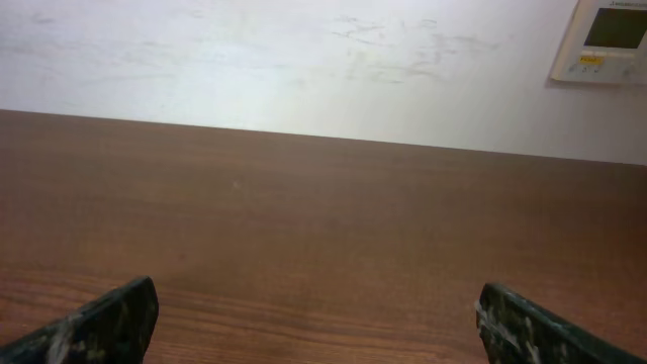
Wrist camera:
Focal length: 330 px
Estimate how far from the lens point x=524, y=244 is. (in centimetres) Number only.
38.7
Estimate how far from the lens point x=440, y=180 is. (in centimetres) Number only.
51.0
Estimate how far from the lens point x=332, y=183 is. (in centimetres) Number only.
48.2
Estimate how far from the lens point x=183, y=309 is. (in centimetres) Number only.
28.3
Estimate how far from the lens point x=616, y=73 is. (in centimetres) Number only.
51.7
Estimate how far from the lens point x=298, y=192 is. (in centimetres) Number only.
45.5
